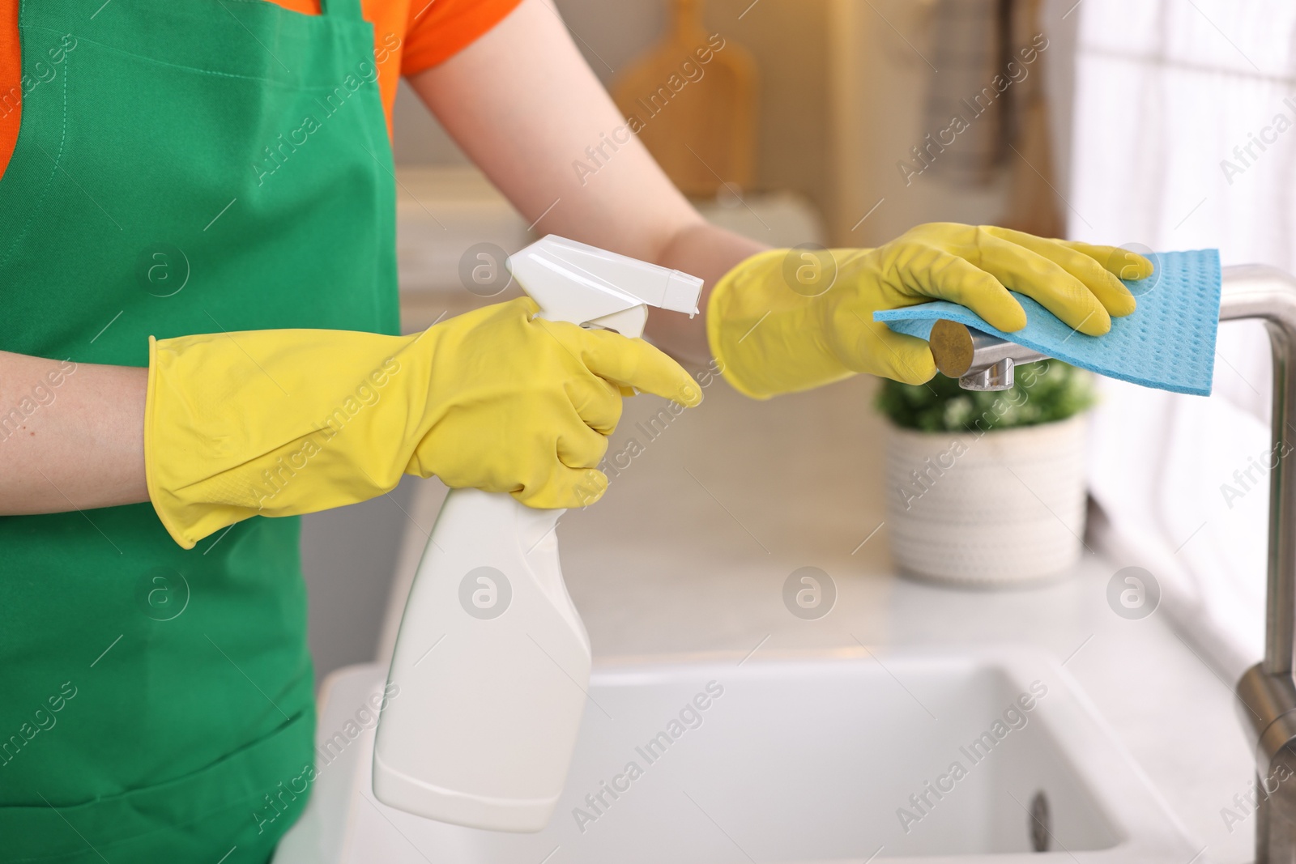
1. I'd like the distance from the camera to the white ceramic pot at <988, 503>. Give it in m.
Somewhere near 1.288 m.
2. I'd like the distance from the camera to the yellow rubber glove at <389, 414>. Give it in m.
Somewhere near 0.788 m.
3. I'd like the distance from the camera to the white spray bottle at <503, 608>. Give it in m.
Somewhere near 0.781 m.
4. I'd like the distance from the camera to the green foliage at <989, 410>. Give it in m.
Somewhere near 1.283 m.
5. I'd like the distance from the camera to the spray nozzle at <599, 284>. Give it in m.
Somewhere near 0.767 m.
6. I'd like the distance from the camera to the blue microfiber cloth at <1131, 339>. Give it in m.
Somewhere near 0.773 m.
